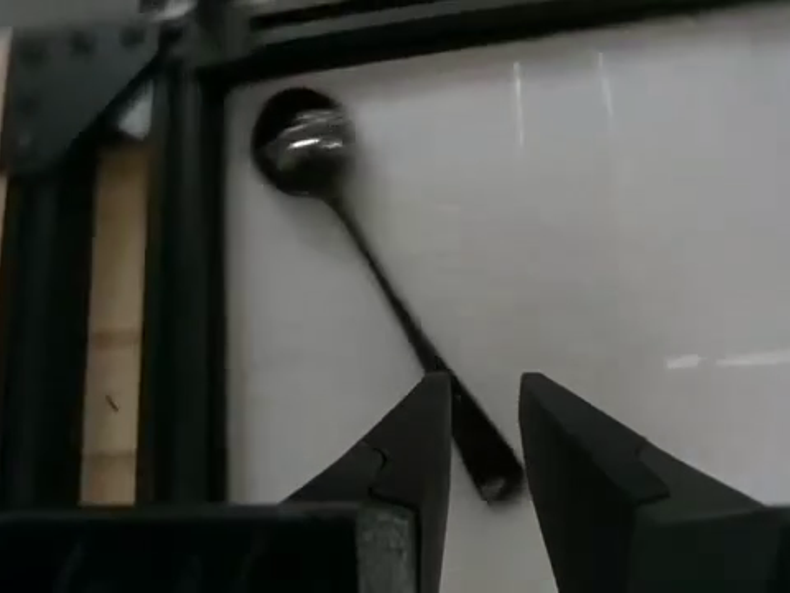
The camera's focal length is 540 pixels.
Question: Putting the black spoon at (300, 134) and the thin dark spoon handle at (491, 462) in a lunchbox without changing their sideways order in the image, on which side does the thin dark spoon handle at (491, 462) end up: right or left?
Answer: Right.

Question: Which way would a fan aimed from the thin dark spoon handle at (491, 462) at the black spoon at (300, 134) push the air, left or right as seen by the camera?
Answer: Left.

